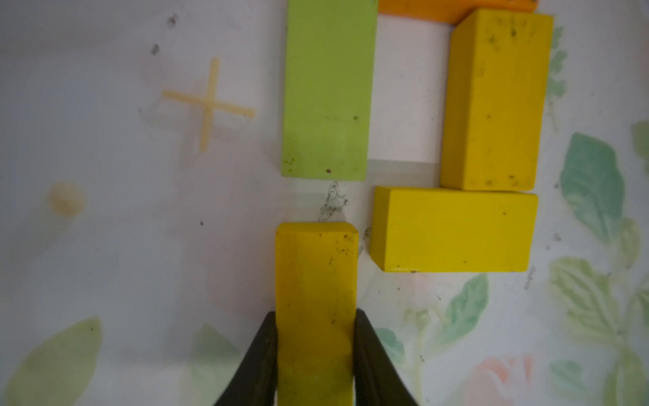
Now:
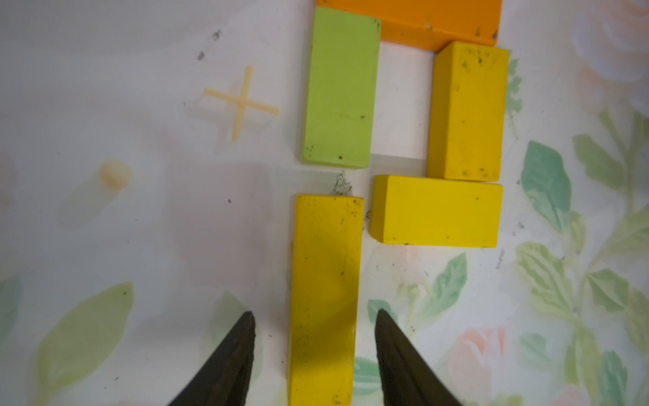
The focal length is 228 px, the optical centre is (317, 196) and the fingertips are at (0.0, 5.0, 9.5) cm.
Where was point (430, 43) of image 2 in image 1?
[446, 13]
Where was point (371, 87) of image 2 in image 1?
[367, 77]
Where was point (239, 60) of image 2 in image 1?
[202, 51]
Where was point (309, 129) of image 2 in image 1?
[288, 137]
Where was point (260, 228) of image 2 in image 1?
[239, 253]
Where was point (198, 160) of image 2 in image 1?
[161, 178]
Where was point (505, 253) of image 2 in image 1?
[536, 270]
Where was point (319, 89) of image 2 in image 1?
[299, 84]
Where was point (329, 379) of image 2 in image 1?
out of view
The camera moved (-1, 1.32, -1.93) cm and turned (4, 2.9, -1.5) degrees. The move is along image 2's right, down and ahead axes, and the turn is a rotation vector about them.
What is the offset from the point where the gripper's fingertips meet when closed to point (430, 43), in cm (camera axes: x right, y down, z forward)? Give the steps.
In image 1: (446, 13)
Lens distortion: small
With the camera's turn undone = (446, 13) rotated by (-4, -2.9, 1.5) degrees = (429, 45)
Disparity in y = 45 - 43 = 2 px, too small to triangulate
Depth by eye ~ 11.1 cm
Right of the camera ~ 5.5 cm
Down from the camera ~ -7.0 cm
Offset = (right, down, depth) - fingertips = (5.5, -7.0, 11.1) - (0.0, 5.0, 9.5) = (5.5, -12.0, 1.6) cm
Between the fingers? no
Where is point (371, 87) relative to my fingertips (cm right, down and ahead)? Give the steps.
In image 1: (367, 77)
Lens distortion: small
With the camera's turn undone = (367, 77) rotated by (-4, -2.9, 1.5) degrees = (356, 99)
Disparity in x = 356 - 371 = -15 px
Pixels from centre = 356 - 317 = 39 px
Depth = (focal length * move right - pixels from centre * move ahead) / disparity = (228 * (-1) - 39 * (-1.93)) / (-15) = (-228 - (-75.27)) / (-15) = -152.73 / (-15) = 10.2 cm
Right of the camera ~ 2.4 cm
Down from the camera ~ -4.6 cm
Offset = (right, down, depth) - fingertips = (2.4, -4.6, 10.2) - (0.0, 5.0, 9.5) = (2.4, -9.6, 0.7) cm
Between the fingers? no
